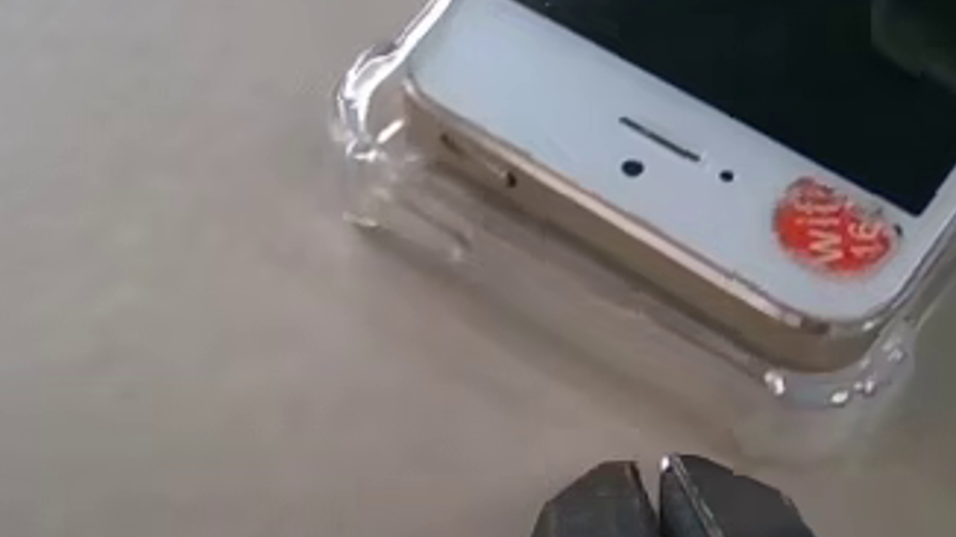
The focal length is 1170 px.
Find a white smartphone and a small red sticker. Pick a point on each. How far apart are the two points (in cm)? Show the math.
White smartphone: at (763, 63), depth: about 11.5 cm
Small red sticker: at (822, 224), depth: about 10.6 cm
Gap across the image: about 1.8 cm
Depth gap = 11.5 - 10.6 = 0.9 cm
Straight-line distance = sqrt(gap across the image^2 + depth gap^2) = sqrt(1.8^2 + 0.9^2) = 2.0 cm
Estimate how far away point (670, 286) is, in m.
0.108
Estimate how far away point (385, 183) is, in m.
0.117
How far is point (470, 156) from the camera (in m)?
0.111
